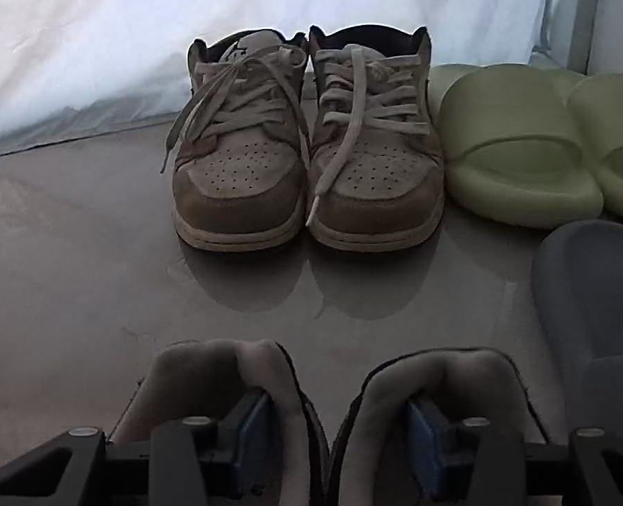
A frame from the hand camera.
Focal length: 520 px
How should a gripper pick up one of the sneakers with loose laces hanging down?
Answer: Grip it firmly by the padded collar or heel, keeping the jaws clear of the dangling laces.
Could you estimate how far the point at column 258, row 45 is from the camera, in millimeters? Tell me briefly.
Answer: Looks like 391 mm.
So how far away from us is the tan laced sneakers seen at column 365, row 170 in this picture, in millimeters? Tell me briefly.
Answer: About 309 mm.
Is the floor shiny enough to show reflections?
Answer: Yes, it shows faint reflections.
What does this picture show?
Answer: Several shoes sit on a glossy floor near a white sheet-like surface, with dark gripper parts reaching into a pair at the bottom of the view.
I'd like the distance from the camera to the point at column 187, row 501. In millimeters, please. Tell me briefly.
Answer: About 67 mm from the camera.
